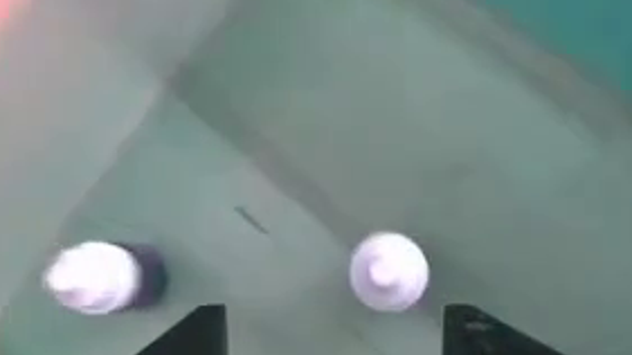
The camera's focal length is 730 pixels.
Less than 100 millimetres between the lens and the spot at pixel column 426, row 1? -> no
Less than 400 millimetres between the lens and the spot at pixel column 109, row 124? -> yes
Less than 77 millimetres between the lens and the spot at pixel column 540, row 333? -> no
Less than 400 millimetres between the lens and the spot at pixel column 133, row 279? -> yes
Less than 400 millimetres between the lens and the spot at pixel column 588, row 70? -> yes
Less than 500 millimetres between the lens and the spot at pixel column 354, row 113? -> yes
